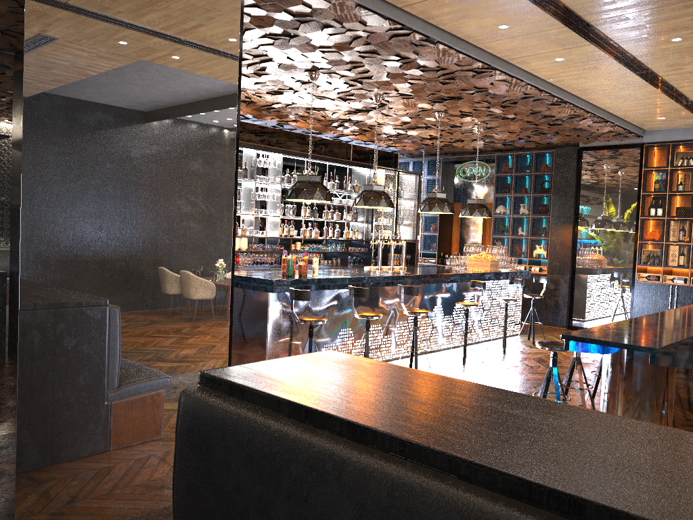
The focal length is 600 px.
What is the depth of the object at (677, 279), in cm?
1046.8
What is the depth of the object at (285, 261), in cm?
713.1
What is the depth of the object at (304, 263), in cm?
722.8
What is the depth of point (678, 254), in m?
10.508
